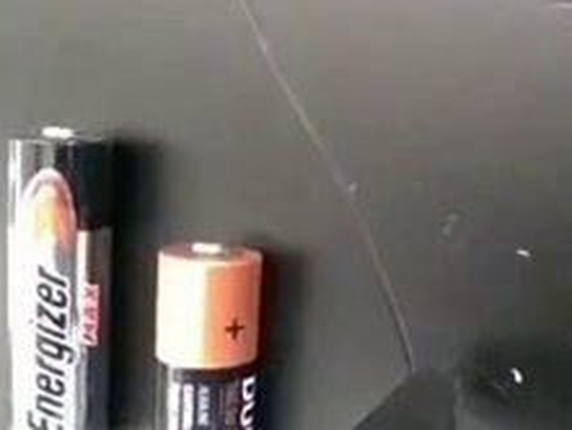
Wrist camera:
What is the direct line distance between point (216, 407) and point (164, 402) (centimetres)? approx 0.7 cm
Length of the straight line joining the dark copper-topped battery @ (213, 397) and point (371, 47) (centimetres)? Write "null" for anything that's not in the picture. They're about 5.3 cm apart.
Is a silvery battery visible? True or false? True
